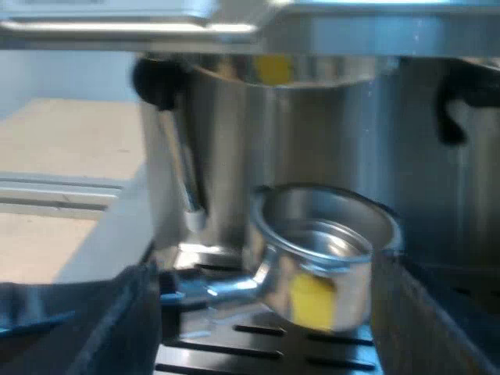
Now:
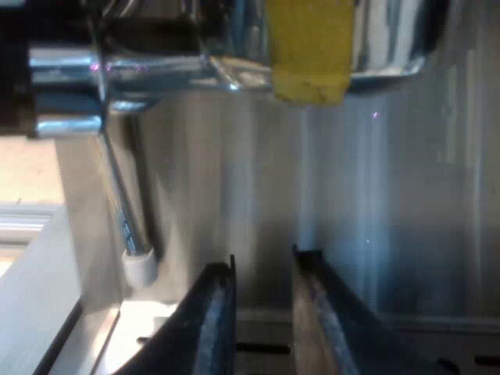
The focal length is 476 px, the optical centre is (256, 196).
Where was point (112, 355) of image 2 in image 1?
hidden
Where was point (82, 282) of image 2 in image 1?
[154, 229]
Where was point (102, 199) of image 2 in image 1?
[172, 175]
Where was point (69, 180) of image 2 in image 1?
[153, 162]
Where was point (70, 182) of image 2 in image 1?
[153, 163]
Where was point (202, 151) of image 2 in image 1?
[238, 148]
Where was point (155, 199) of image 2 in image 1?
[207, 177]
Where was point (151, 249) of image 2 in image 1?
[202, 208]
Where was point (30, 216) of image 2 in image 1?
[103, 186]
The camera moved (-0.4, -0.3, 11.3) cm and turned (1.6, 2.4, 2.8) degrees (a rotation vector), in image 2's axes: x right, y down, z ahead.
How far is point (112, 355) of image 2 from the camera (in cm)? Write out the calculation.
Match in image 1: hidden, so can't triangulate
Depth by eye ≈ 20.4 cm
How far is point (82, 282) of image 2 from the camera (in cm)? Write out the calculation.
Match in image 1: (154, 229)
Lens distortion: small
Corrected for the turn = (154, 229) rotated by (-1.6, -2.4, -2.8) degrees = (135, 248)
Parallax in x = 135 - 82 = 53 px
Pixels from centre = 135 - 256 = -121 px
Depth = (focal length · move right - pixels from centre · move ahead) / parallax = (476 · (-0.4) - (-121) · 11.3) / 53 = (-190.4 - (-1367.3)) / 53 = 1176.9 / 53 = 22.2 cm
